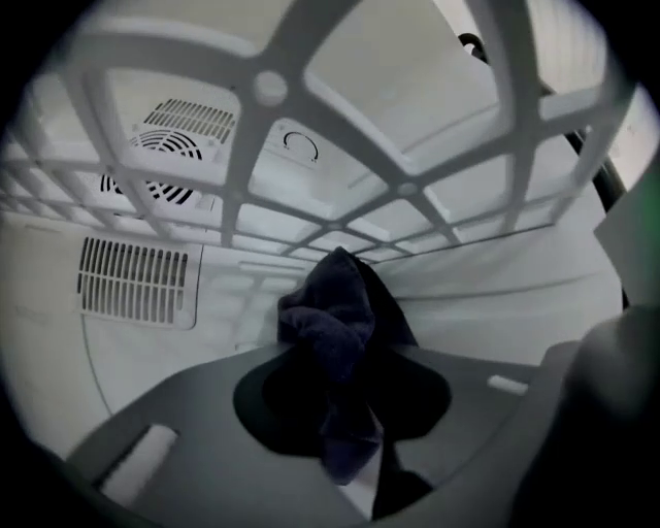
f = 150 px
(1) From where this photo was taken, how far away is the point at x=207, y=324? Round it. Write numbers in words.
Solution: Three inches.
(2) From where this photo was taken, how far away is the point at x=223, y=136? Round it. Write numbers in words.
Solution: Four inches.
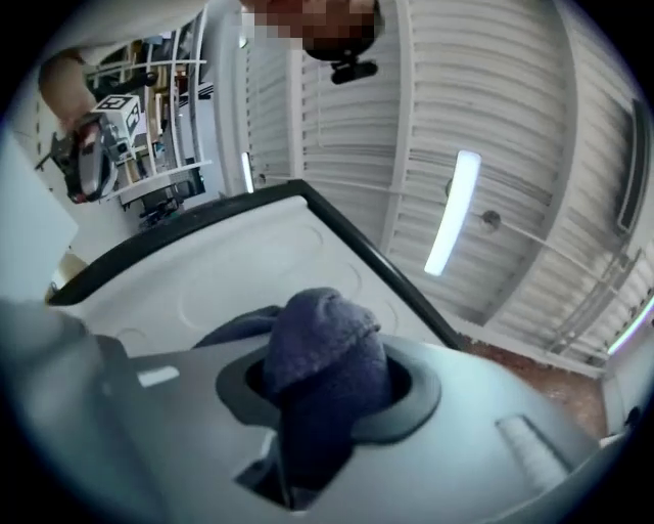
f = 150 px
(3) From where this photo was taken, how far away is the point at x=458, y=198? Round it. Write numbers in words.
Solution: Thirty-eight inches.
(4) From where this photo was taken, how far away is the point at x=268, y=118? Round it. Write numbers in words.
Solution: Eighty inches.
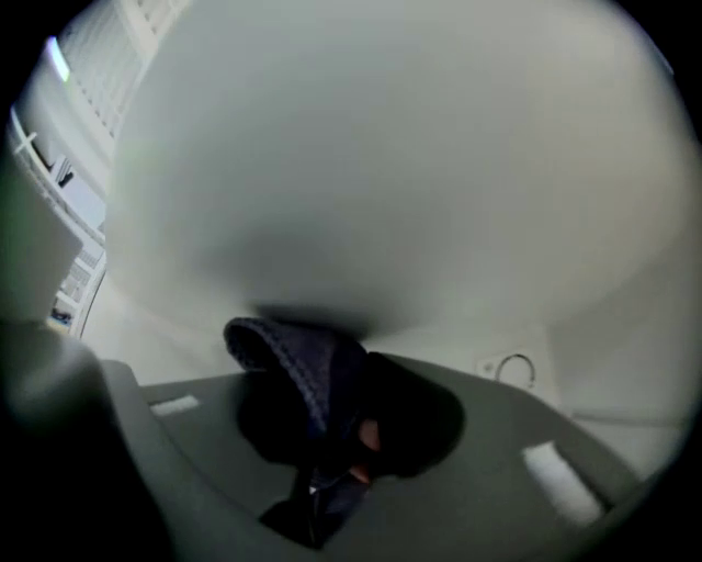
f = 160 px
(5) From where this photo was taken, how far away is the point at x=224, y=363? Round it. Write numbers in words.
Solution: Six inches.
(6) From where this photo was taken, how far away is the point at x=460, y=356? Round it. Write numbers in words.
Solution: Five inches.
